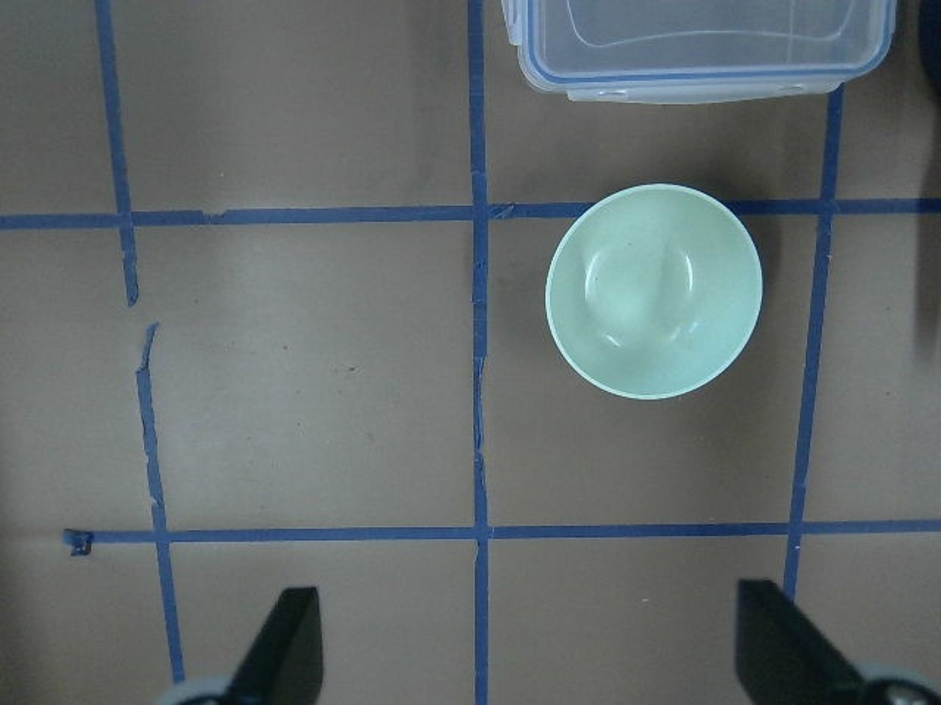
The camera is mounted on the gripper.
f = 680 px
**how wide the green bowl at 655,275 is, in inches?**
5.2

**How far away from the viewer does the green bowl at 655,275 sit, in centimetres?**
46.9

